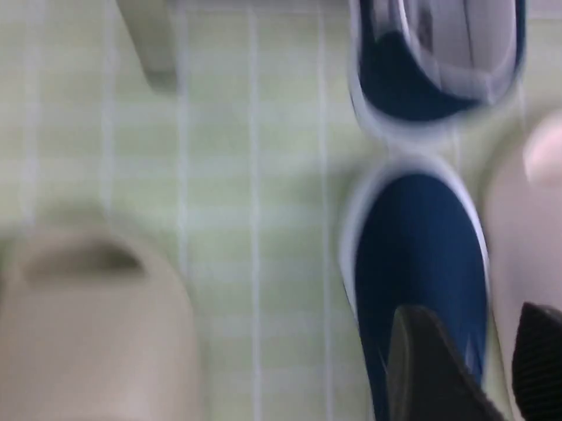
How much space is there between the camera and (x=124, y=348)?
0.289 m

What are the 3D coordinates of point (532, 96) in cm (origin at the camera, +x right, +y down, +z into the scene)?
(18.4, -8.4, 39.3)

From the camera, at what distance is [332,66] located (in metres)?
0.377

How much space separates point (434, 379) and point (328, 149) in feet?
0.955

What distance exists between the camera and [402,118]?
0.274m

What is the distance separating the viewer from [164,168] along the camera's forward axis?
13.92 inches

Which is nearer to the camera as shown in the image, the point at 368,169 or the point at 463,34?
the point at 463,34

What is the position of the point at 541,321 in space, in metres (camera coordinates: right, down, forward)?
(0.053, 0.023, 0.108)

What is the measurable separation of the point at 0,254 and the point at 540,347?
32.3 cm

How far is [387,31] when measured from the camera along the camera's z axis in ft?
0.780

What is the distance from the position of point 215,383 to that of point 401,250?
0.150m

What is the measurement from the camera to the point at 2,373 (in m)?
0.273

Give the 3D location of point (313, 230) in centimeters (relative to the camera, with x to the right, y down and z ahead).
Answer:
(2.2, 1.4, 36.4)

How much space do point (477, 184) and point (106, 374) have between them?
275 millimetres

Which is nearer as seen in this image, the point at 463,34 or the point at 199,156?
the point at 463,34

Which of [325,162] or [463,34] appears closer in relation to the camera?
[463,34]

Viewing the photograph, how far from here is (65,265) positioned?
0.327m

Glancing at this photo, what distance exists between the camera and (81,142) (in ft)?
1.141

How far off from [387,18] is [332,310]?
0.198 m

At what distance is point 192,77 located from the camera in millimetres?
362

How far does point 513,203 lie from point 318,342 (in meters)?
0.159
